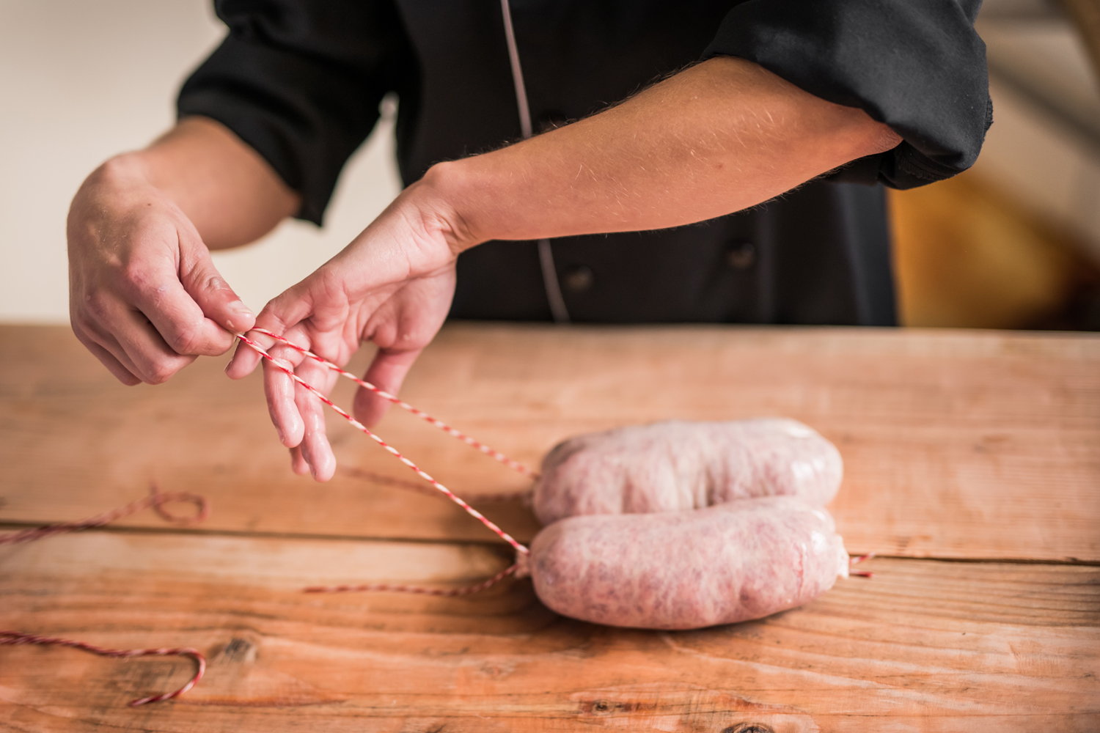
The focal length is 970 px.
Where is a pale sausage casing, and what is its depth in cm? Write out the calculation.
Location: (688, 563)
Edges: (532, 576), (844, 552)
Size in the image = √((844 - 532)² + (576 - 552)²) = 313 px
Actual size ≈ 14.5 cm
Distance from the camera = focal length × actual size / size in the image = 970 × 14.5 / 313 = 44.9 cm
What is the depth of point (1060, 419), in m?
0.562
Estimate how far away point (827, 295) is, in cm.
65.8
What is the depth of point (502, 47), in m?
0.557
